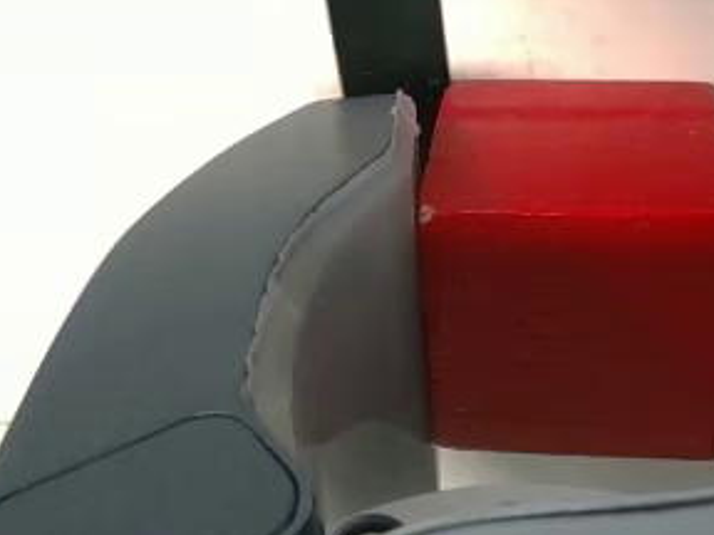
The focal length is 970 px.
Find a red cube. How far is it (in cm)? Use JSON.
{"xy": [586, 206], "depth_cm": 11.6}
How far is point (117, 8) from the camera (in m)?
0.158
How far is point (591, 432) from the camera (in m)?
0.129
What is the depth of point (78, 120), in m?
0.171
